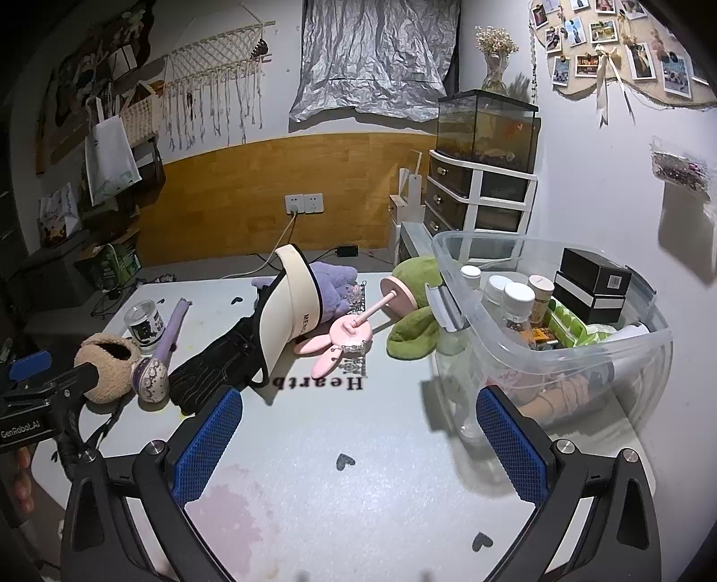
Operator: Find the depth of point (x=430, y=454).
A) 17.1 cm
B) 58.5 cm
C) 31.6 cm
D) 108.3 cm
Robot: C) 31.6 cm
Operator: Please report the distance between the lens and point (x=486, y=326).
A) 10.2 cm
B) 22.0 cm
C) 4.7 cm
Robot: B) 22.0 cm
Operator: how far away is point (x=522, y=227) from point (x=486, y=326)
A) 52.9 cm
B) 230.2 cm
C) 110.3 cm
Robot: A) 52.9 cm
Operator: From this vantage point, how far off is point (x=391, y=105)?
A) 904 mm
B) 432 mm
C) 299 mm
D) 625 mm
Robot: A) 904 mm
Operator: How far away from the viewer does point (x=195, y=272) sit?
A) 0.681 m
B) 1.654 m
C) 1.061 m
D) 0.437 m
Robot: C) 1.061 m
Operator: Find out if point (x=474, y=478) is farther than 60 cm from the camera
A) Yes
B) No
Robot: B) No
